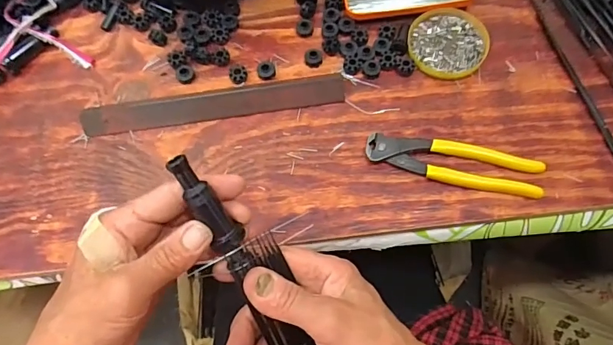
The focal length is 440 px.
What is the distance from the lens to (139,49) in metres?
0.503

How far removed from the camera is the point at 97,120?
0.454 meters

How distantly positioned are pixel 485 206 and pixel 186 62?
13.41 inches

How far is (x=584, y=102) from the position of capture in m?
0.438

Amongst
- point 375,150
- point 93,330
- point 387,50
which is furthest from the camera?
point 387,50

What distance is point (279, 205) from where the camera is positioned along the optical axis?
42.4cm

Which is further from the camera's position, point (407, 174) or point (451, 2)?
point (451, 2)

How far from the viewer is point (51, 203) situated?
1.450 ft

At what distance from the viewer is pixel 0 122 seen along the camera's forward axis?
478 mm

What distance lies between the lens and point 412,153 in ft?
1.414

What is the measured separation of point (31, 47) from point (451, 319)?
57.1cm

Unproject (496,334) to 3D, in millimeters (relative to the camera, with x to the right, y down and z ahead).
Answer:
(226, 192, 518)

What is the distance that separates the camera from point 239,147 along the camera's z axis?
0.449 metres

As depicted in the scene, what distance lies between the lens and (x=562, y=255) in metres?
1.062

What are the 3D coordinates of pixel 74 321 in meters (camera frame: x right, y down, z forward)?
(-0.125, 0.081, 0.247)

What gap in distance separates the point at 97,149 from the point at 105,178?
36 mm

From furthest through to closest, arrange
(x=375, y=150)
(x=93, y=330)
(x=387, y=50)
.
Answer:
(x=387, y=50), (x=375, y=150), (x=93, y=330)

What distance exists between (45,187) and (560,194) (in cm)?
49.7

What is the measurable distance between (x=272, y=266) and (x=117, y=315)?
0.096 meters

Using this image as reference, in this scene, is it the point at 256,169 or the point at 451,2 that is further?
the point at 451,2

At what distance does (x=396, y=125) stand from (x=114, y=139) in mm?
288

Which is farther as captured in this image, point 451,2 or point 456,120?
point 451,2

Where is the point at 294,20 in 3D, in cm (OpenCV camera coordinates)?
(-1.3, -17.3, 50.1)
